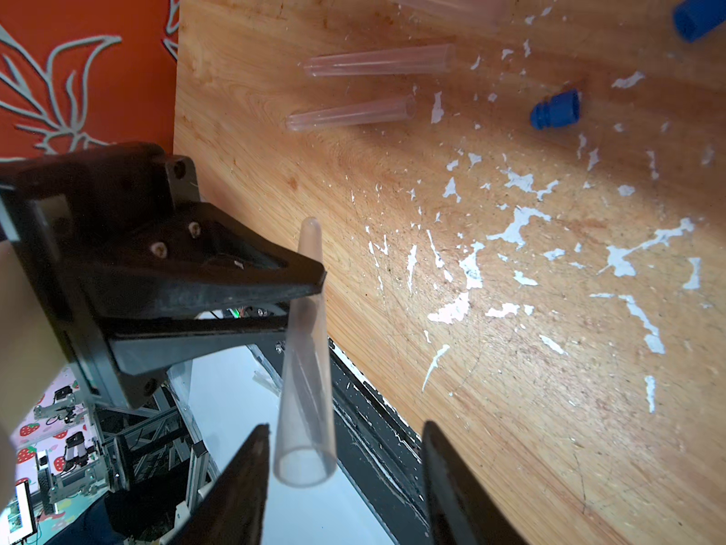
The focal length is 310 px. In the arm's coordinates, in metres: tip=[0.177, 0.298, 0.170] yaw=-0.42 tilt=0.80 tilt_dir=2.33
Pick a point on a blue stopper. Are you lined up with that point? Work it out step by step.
Blue stopper: pixel (557, 112)
Going straight down, the gripper lands at: (348, 439)
Gap right in the image ≈ 0.017 m
Gap up in the image ≈ 0.113 m
Image right, in the arm's axes = (cos(yaw), sin(yaw)) = (cos(-0.42), sin(-0.42)) = (0.913, -0.408)
Image up, in the arm's axes = (-sin(yaw), cos(yaw)) = (0.408, 0.913)
Move = gap right * image right + gap up * image up = 0.017 * (0.913, -0.408) + 0.113 * (0.408, 0.913) = (0.062, 0.096) m
Goal = tip + move = (0.177, 0.298) + (0.062, 0.096) = (0.239, 0.394) m
Length of the move = sqrt(0.062^2 + 0.096^2) = 0.114 m
Lined up (within 0.02 m)? 0.114 >= 0.02, so no
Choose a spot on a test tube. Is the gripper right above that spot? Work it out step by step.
Test tube: pixel (427, 59)
Going straight down, the gripper lands at: (348, 439)
Gap right in the image ≈ -0.068 m (as if seen from straight overhead; perspective puts the point's pixel right of the landing spot)
Gap up in the image ≈ 0.162 m
Image right, in the arm's axes = (cos(yaw), sin(yaw)) = (cos(-0.42), sin(-0.42)) = (0.913, -0.408)
Image up, in the arm's axes = (-sin(yaw), cos(yaw)) = (0.408, 0.913)
Move = gap right * image right + gap up * image up = -0.068 * (0.913, -0.408) + 0.162 * (0.408, 0.913) = (0.004, 0.176) m
Goal = tip + move = (0.177, 0.298) + (0.004, 0.176) = (0.181, 0.474) m
Length of the move = sqrt(0.004^2 + 0.176^2) = 0.176 m
Lined up (within 0.02 m)? 0.176 >= 0.02, so no
